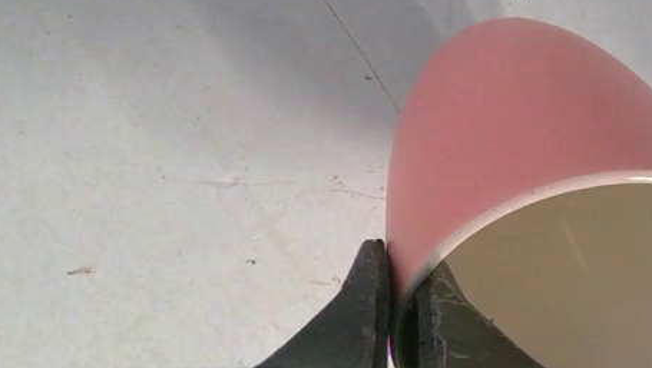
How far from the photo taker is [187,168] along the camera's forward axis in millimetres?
217

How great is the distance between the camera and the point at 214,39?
21.5cm

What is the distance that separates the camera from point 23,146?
0.687 feet

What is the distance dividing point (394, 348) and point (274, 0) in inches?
6.29

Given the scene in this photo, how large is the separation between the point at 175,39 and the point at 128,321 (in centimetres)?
9.6

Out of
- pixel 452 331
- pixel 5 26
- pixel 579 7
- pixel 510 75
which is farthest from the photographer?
pixel 579 7

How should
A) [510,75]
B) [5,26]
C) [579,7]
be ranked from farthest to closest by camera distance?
[579,7], [5,26], [510,75]

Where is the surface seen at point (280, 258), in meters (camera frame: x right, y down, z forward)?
(-0.015, 0.027, 0.224)

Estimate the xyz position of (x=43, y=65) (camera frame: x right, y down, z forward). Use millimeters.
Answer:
(-87, -37, 209)

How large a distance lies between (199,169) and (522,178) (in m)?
0.135

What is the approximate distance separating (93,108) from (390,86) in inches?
3.90

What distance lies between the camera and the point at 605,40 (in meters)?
0.236

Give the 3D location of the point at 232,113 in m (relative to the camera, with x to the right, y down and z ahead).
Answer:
(-0.031, -0.024, 0.218)

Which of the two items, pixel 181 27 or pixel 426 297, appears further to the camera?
pixel 181 27

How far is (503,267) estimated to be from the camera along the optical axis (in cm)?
17.0

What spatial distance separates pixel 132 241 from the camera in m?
0.216

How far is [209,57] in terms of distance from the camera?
0.215 metres

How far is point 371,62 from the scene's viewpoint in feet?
0.733

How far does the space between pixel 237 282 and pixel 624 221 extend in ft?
0.429

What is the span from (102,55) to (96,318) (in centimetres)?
8.6

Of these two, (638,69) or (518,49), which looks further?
(638,69)

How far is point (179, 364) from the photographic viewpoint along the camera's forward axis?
0.222 meters

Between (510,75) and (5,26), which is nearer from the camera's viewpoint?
(510,75)
